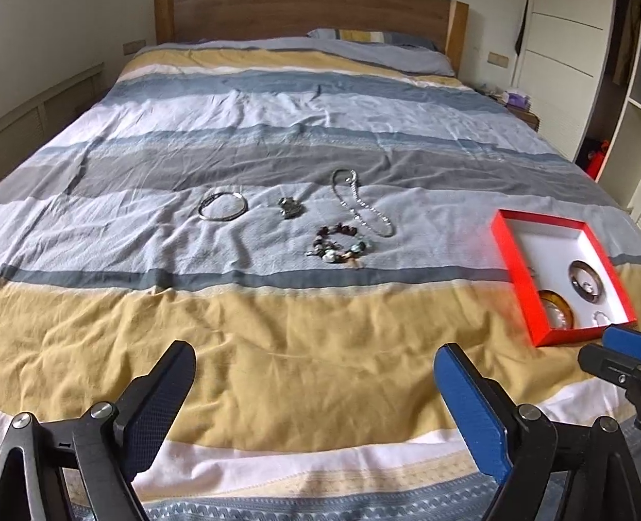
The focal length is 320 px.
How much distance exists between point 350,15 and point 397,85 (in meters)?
0.781

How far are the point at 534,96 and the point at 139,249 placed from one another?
2252mm

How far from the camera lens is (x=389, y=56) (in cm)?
134.6

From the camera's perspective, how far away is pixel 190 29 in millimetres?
1369

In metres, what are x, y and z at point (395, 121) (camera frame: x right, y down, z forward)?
(0.197, -0.358, 0.752)

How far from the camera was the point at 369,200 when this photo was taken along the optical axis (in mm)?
464

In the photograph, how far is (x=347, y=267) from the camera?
35.8 centimetres

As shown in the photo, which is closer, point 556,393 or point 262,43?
point 556,393

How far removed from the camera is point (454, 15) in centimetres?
134.8

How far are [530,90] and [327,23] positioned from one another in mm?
1367

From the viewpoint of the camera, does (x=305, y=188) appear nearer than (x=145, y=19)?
Yes

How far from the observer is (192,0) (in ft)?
4.095

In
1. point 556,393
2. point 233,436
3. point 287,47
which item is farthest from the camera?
point 287,47

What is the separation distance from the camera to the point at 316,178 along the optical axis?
19.52 inches

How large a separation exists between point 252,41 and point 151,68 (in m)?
0.518

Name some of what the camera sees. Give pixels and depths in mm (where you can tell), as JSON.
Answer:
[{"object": "silver chain necklace", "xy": [362, 204]}, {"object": "small metal charm", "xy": [289, 207], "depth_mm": 433}, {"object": "wide bed", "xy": [256, 359], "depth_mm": 259}, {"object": "dark beaded bracelet", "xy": [340, 249]}, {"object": "thin silver bangle", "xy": [222, 206]}, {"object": "wooden headboard", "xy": [308, 11], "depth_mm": 1369}]

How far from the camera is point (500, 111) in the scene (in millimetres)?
1008

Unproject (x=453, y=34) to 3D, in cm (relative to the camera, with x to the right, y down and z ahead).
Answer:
(81.4, -136.2, 143.6)
